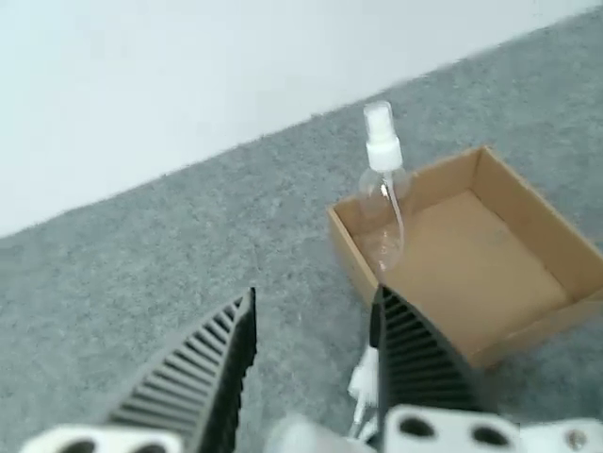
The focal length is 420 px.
Camera distance of the spot at pixel (495, 184), in millimeters? A rough figure will do. Spell it out.
three hundred sixty-eight millimetres
How far does the spot at pixel (40, 413) lie from the point of view of this shot, in millimeters? A rough figure will do. Spell it out.
three hundred twenty-nine millimetres
depth of the spot at pixel (36, 230)
Report lengths in millimeters. A rough figure will do. Spell it out.
four hundred fifty-eight millimetres
Straight-line distance, the spot at pixel (36, 230) to the spot at pixel (507, 57), in millimeters? A rough figure will do. Spell it out.
five hundred seventy-seven millimetres
Looking at this photo, what's the depth of the spot at pixel (40, 333), in millimeters? A rough figure will do. Spell it out.
three hundred seventy-three millimetres
